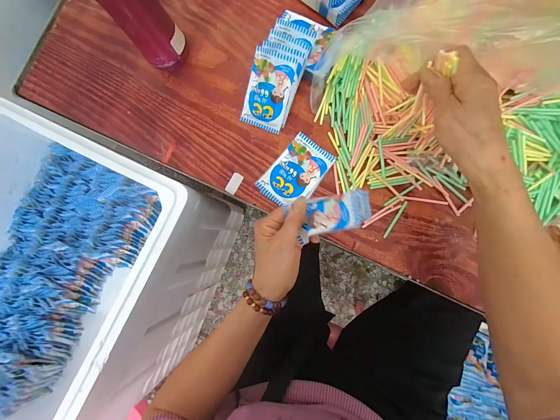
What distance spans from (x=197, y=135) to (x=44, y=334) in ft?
1.687

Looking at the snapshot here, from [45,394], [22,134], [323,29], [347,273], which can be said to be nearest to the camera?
[323,29]

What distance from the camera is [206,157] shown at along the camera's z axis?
15.80 inches

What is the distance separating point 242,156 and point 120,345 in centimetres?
34.5

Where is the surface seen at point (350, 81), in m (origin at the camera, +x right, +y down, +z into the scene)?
(0.102, -0.185, 0.367)

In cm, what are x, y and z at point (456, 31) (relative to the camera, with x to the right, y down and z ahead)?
(20.6, -20.8, 29.7)

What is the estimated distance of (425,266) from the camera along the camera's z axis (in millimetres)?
350

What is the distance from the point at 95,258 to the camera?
51.0 cm

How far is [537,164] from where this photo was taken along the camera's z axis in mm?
330

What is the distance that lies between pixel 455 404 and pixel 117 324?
2.690 feet

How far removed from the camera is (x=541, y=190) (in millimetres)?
327

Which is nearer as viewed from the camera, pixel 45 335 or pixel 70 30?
pixel 70 30

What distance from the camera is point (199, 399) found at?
0.311 m

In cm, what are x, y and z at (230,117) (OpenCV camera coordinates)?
(-7.9, -14.8, 40.4)

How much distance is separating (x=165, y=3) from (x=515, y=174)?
1.842 ft

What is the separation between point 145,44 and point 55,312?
55.8cm

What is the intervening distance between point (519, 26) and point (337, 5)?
231 millimetres

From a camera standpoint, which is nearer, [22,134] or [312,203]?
[312,203]

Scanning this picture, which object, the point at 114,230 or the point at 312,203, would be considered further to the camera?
the point at 114,230

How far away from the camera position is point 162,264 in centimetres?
39.2

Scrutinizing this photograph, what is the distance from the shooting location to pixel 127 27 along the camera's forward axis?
0.335 m

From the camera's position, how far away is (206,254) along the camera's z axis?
1.868ft

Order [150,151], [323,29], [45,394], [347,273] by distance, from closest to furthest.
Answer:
[323,29], [150,151], [45,394], [347,273]
